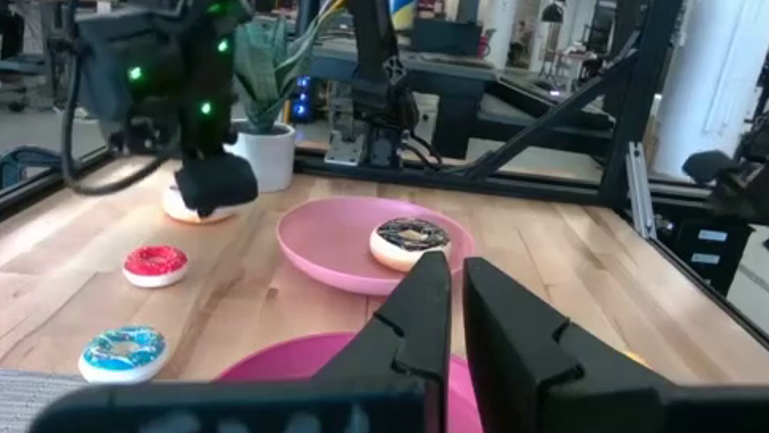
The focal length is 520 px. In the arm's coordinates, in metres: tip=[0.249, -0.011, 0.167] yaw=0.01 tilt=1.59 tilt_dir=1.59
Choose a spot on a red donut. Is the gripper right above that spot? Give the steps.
Red donut: at (154, 267)
Going straight down, the gripper lands: below the image
Gap right in the image: about -0.195 m
Gap up in the image: about 0.261 m
Image right, in the arm's axes = (cos(yaw), sin(yaw)) = (cos(0.01), sin(0.01)) = (1.000, 0.010)
Image up, in the arm's axes = (-sin(yaw), cos(yaw)) = (-0.010, 1.000)
Move = gap right * image right + gap up * image up = -0.195 * (1.000, 0.010) + 0.261 * (-0.010, 1.000) = (-0.198, 0.259) m
New position = tip + move = (0.249, -0.011) + (-0.198, 0.259) = (0.051, 0.248) m
Length of the move = sqrt((-0.198)^2 + 0.259^2) = 0.326 m
Lined up (within 0.02 m)? 0.326 >= 0.02, so no
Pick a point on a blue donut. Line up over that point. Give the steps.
Blue donut: at (110, 356)
Going straight down, the gripper lands: below the image
Gap right in the image: about -0.169 m
Gap up in the image: about 0.153 m
Image right, in the arm's axes = (cos(yaw), sin(yaw)) = (cos(0.01), sin(0.01)) = (1.000, 0.010)
Image up, in the arm's axes = (-sin(yaw), cos(yaw)) = (-0.010, 1.000)
Move = gap right * image right + gap up * image up = -0.169 * (1.000, 0.010) + 0.153 * (-0.010, 1.000) = (-0.171, 0.151) m
New position = tip + move = (0.249, -0.011) + (-0.171, 0.151) = (0.078, 0.140) m
Length of the move = sqrt((-0.171)^2 + 0.151^2) = 0.228 m
Lined up before moving (within 0.02 m)? 0.228 >= 0.02, so no
